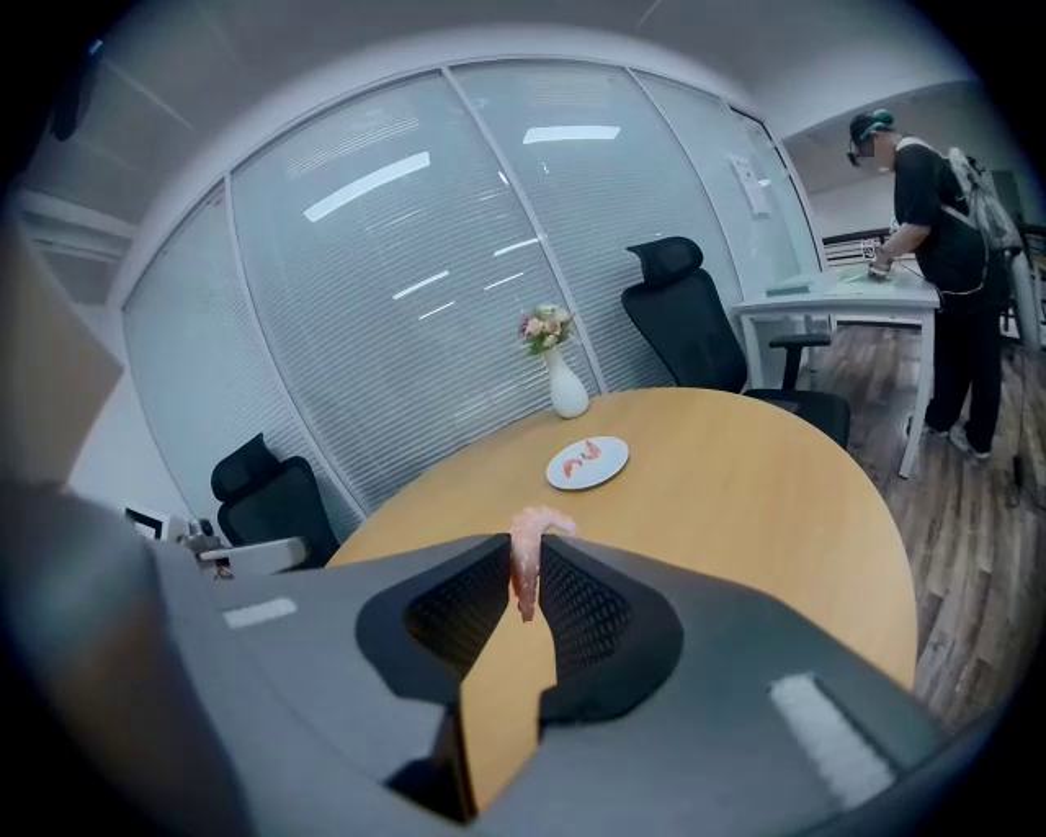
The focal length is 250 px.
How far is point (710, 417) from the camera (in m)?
0.386
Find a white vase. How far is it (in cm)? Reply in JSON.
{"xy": [567, 391], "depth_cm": 66.2}
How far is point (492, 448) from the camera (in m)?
0.732
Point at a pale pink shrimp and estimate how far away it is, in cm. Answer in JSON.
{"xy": [531, 522], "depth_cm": 12.3}
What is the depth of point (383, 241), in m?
0.701
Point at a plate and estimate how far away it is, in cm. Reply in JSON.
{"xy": [585, 463], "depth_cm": 43.3}
